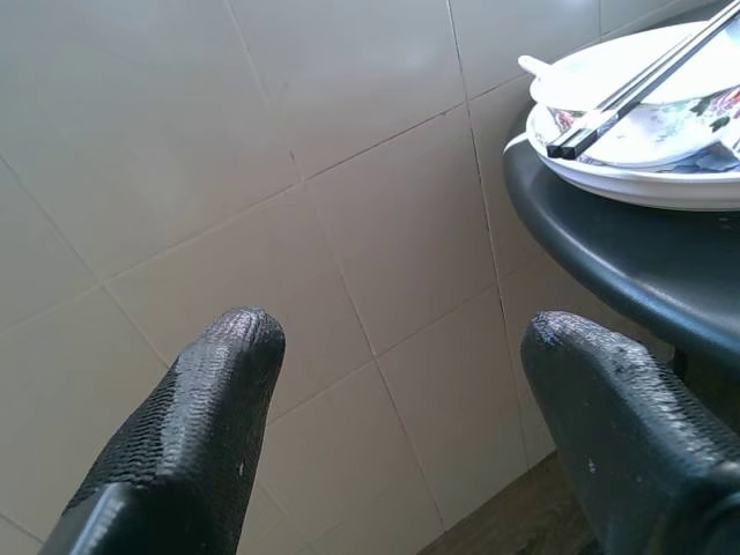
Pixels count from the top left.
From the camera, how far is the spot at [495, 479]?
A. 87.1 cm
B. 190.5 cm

A. 87.1 cm

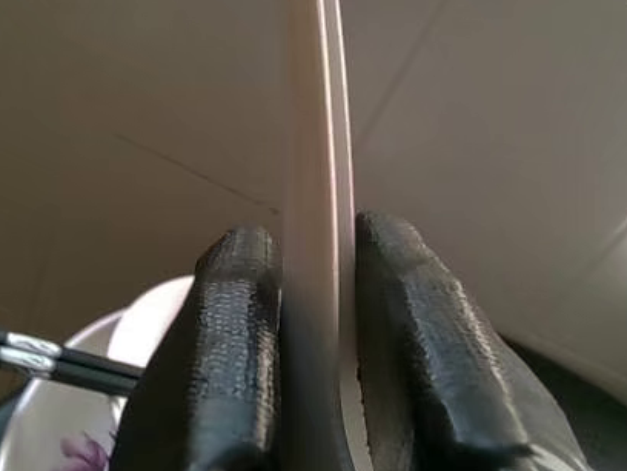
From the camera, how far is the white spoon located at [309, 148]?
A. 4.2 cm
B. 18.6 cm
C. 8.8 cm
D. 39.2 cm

C. 8.8 cm

